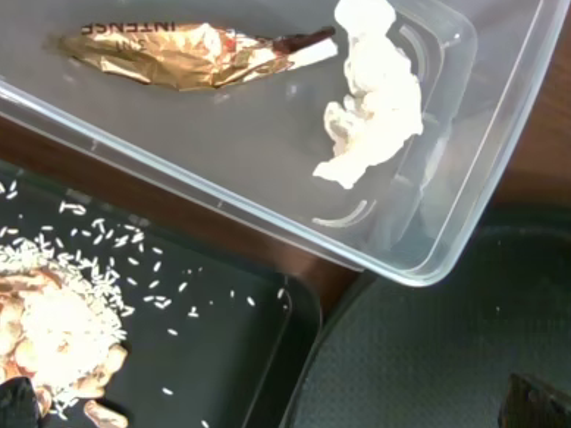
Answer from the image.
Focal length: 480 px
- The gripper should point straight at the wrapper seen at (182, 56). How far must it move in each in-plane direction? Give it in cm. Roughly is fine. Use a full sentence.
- The in-plane displacement between the gripper axis and the wrapper seen at (182, 56) amounts to 5 centimeters to the left and 4 centimeters up.
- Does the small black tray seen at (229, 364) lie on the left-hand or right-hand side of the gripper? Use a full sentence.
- In this image, the small black tray seen at (229, 364) sits on the gripper's left.
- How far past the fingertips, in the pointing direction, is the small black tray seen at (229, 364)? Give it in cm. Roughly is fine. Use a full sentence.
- Measured along the approach axis, the fingertips are short of the small black tray seen at (229, 364) by 17 centimeters.
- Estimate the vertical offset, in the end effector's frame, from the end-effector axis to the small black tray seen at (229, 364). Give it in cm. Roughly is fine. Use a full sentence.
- The gripper's vertical error to the small black tray seen at (229, 364), expressed in its own frame, is 14 centimeters down.
